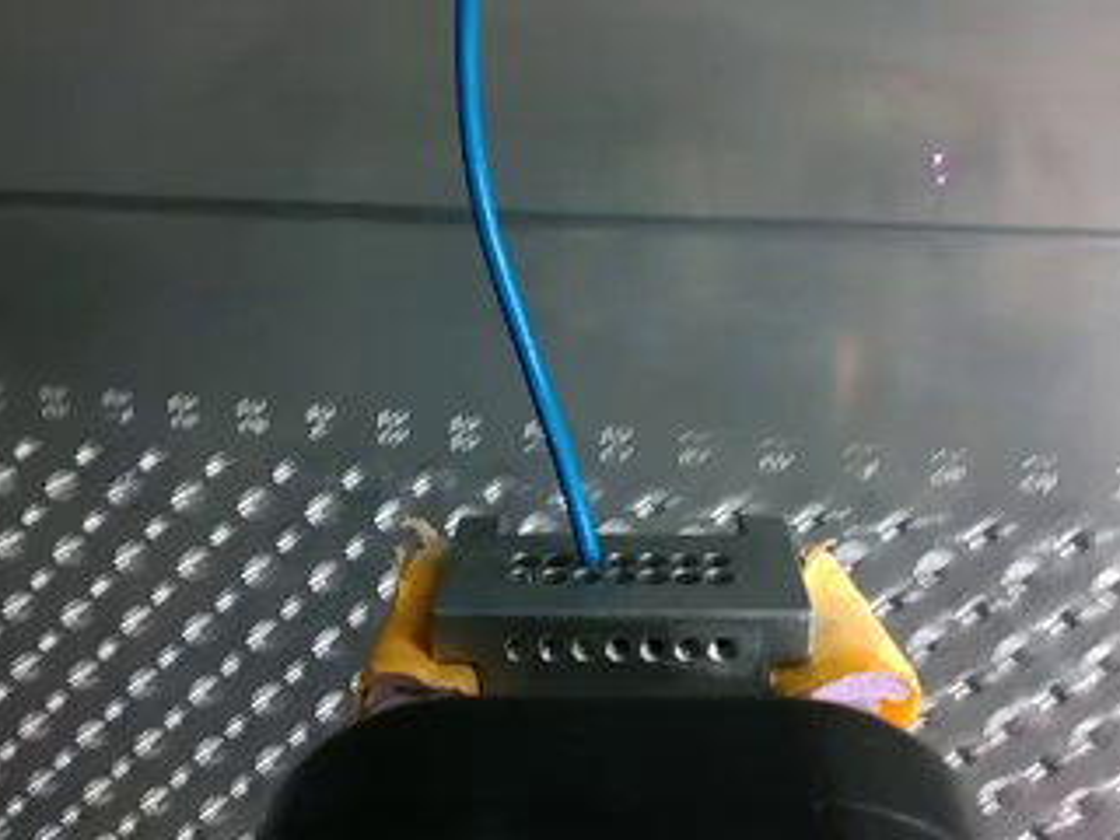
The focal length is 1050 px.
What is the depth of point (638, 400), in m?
0.260
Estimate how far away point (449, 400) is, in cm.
27.1
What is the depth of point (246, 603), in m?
0.298
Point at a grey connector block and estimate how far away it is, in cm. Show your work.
Pixel: (621, 586)
Opposite edges: (432, 605), (806, 605)
Span in pixels = 806 - 432 = 374 px
True span: about 4.2 cm
Distance from the camera = focal length * true span / span in pixels = 1050 * 4.2 / 374 = 11.8 cm
